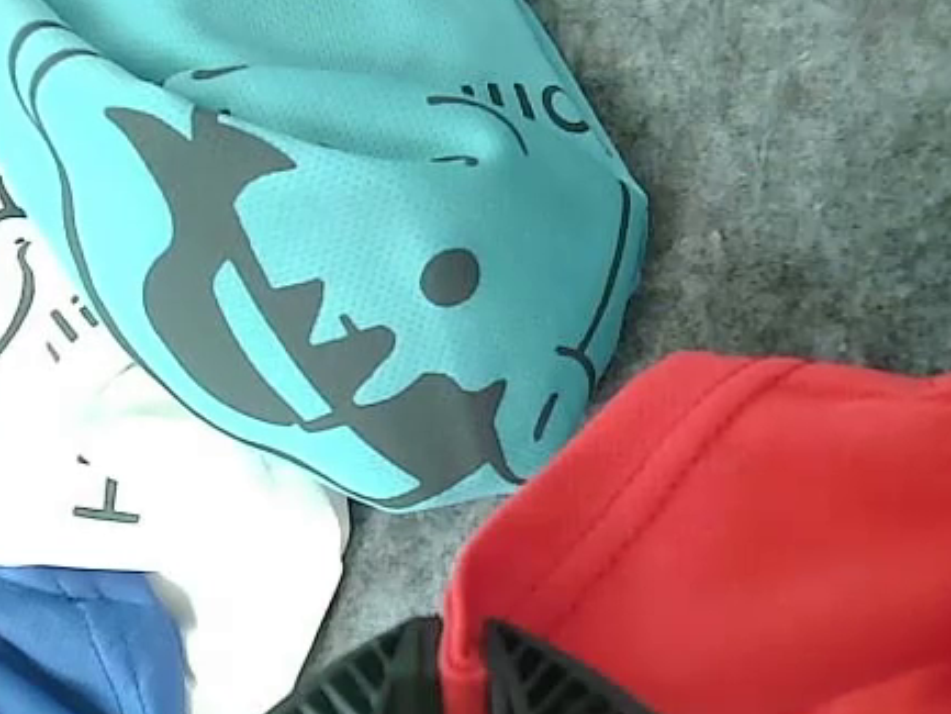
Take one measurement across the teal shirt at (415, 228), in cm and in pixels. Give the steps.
Real span ≈ 12.1 cm
Opposite edges: (42, 228), (644, 228)
Span in pixels = 644 - 42 = 602 px
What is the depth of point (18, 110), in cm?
18.3
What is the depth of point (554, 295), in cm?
18.4
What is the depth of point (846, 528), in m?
0.154
